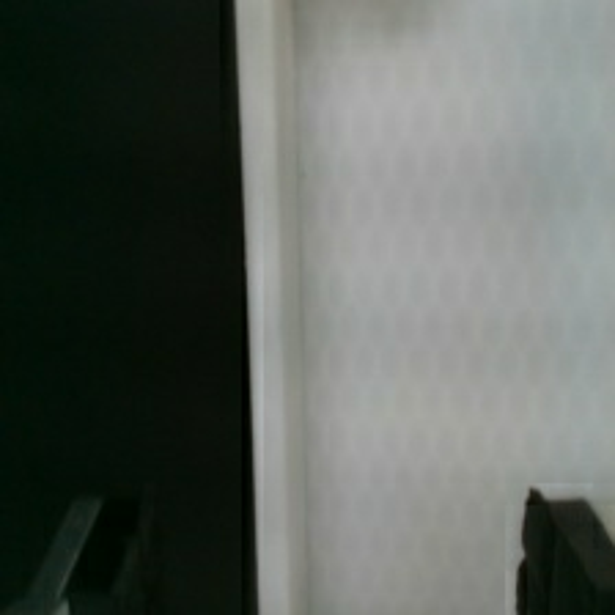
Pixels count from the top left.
camera-to-spot at pixel (588, 435) distance (cm): 10
sensor-to-spot at pixel (64, 366) distance (cm): 12
Distance (the spot at pixel (402, 492), the spot at pixel (278, 116)) (cm): 6
the spot at pixel (278, 116) range from camera (cm): 9
direct distance the spot at pixel (465, 42)–the spot at pixel (588, 435) (cm): 6
